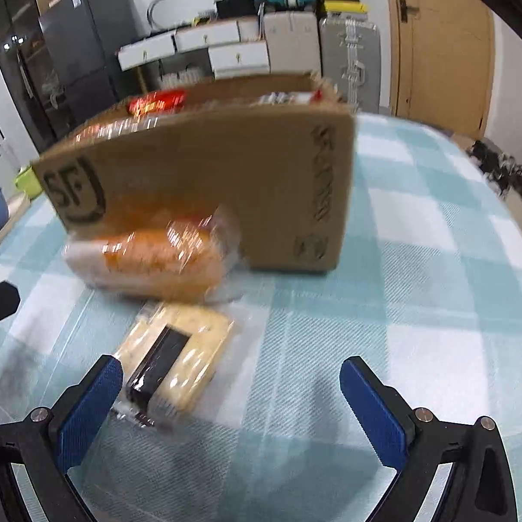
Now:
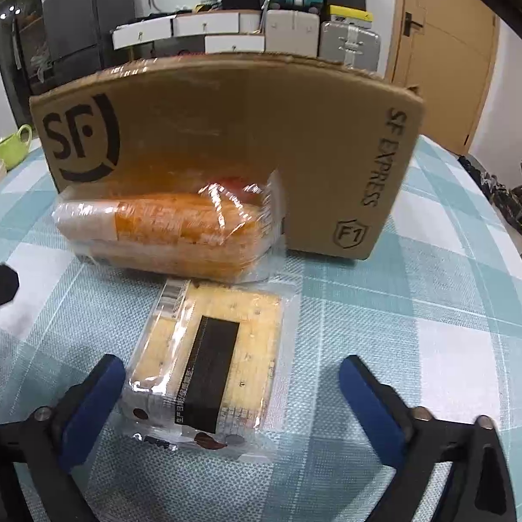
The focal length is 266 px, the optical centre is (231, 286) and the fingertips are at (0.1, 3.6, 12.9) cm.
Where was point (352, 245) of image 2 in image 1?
[316, 257]
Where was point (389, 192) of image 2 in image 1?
[338, 204]
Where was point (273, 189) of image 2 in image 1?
[219, 221]
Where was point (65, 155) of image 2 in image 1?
[66, 204]
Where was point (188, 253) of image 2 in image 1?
[159, 279]
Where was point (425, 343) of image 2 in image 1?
[396, 347]
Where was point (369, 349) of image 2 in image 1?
[333, 355]
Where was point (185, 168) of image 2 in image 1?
[156, 209]
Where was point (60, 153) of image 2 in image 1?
[62, 203]
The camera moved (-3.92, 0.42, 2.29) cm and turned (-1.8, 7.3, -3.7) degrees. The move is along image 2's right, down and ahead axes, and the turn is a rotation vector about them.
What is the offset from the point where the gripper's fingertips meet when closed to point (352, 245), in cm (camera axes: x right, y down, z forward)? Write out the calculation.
Same point in image 1: (316, 257)
Lens distortion: too large to triangulate
Depth ~ 15.0 cm
Right of the camera ~ 7.5 cm
Down from the camera ~ -2.5 cm
Offset = (right, down, depth) - fingertips = (7.5, -2.5, 15.0) - (0.1, 3.6, 12.9) = (7.4, -6.1, 2.1) cm
If I closed now, would that point be between the fingertips? no
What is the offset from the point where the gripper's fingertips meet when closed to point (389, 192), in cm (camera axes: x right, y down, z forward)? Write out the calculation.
Same point in image 1: (338, 204)
Lens distortion: too large to triangulate
Depth ~ 11.3 cm
Right of the camera ~ 8.2 cm
Down from the camera ~ -4.8 cm
Offset = (right, down, depth) - fingertips = (8.2, -4.8, 11.3) - (0.1, 3.6, 12.9) = (8.1, -8.4, -1.6) cm
If I closed now, would that point be between the fingertips? no
